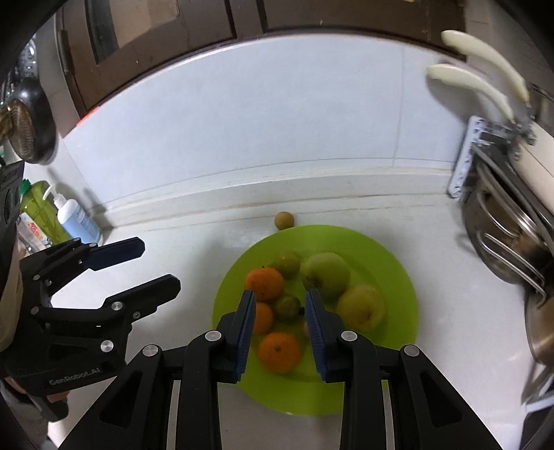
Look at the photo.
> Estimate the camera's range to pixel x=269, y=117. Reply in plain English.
It's 24.6cm away.
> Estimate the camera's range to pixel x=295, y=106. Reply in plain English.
It's 23.3cm away.
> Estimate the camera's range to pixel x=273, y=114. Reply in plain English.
It's 24.3cm away.
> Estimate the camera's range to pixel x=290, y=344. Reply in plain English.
It's 16.7cm away.
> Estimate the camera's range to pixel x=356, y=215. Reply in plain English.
It's 30.0cm away.
